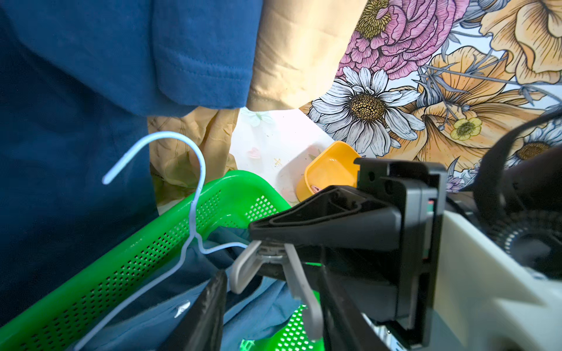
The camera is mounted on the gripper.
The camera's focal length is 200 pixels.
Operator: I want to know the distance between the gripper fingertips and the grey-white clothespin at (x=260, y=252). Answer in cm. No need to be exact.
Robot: Around 2 cm
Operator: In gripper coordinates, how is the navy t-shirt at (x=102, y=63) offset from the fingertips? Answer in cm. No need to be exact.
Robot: 9 cm left, 9 cm up and 5 cm forward
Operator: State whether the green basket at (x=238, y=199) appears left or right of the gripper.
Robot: Left
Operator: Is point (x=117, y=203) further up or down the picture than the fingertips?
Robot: Up
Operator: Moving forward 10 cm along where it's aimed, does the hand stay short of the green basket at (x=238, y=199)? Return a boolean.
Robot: True
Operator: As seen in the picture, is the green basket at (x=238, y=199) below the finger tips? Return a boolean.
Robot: False
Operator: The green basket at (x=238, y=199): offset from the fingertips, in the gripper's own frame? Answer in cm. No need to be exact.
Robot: 7 cm left, 12 cm down and 24 cm forward
